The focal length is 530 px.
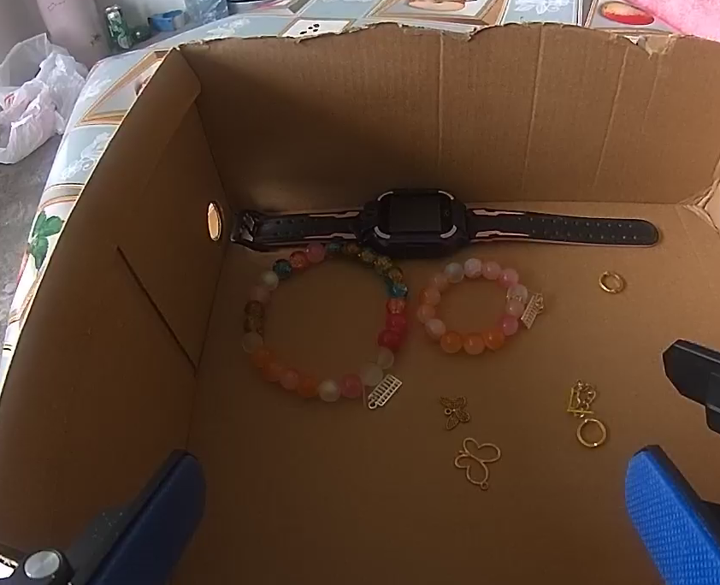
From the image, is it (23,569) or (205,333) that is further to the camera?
(205,333)

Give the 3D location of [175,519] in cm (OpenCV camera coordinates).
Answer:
(-3.8, 4.5, 9.5)

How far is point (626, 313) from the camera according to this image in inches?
9.80

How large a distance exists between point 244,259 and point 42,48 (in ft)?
5.43

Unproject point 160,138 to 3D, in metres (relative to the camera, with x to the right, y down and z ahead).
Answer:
(-0.088, -0.067, 0.212)

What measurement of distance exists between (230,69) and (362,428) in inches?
7.15

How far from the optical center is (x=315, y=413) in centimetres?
23.4

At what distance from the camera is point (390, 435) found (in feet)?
0.74

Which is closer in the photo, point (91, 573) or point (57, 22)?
point (91, 573)

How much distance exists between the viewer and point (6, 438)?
115 mm

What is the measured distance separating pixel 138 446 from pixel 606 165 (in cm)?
27.8

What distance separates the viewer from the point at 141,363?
19.5 centimetres

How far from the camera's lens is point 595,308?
0.25 meters

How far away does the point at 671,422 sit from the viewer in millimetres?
211

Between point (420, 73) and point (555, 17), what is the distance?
13.00 inches

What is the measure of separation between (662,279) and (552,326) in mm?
77

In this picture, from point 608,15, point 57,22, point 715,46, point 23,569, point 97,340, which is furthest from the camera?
point 57,22

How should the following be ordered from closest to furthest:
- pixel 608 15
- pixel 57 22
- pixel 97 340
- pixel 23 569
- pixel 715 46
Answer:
1. pixel 23 569
2. pixel 97 340
3. pixel 715 46
4. pixel 608 15
5. pixel 57 22

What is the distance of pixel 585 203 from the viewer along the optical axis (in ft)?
0.97

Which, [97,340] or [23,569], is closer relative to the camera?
[23,569]

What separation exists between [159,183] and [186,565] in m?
0.16

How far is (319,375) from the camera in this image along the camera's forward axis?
0.803ft

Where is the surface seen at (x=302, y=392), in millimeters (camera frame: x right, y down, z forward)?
(-27, 45, 236)
